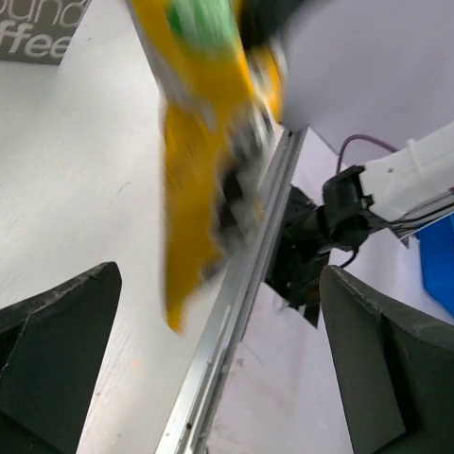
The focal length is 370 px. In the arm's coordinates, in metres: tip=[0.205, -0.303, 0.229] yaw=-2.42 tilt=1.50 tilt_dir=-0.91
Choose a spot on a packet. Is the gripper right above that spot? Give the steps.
Packet: pixel (222, 92)
Spot straight below the gripper: (54, 370)
Offset right in the image ≈ -0.045 m, after correcting for the viewing angle (in raw pixels, the point is right of the landing spot)
Offset up in the image ≈ 0.009 m
Image right, in the arm's axes = (cos(yaw), sin(yaw)) = (cos(-2.42), sin(-2.42)) = (-0.751, -0.661)
Image up, in the arm's axes = (-sin(yaw), cos(yaw)) = (0.661, -0.751)
Move = offset right × image right + offset up × image up = -0.045 × (-0.751, -0.661) + 0.009 × (0.661, -0.751) = (0.040, 0.023) m
Goal = tip + move = (0.205, -0.303) + (0.040, 0.023) = (0.245, -0.280) m
Distance to move = √(0.040² + 0.023²) = 0.046 m
Lined up (within 0.02 m)? 0.046 ≥ 0.02, so no
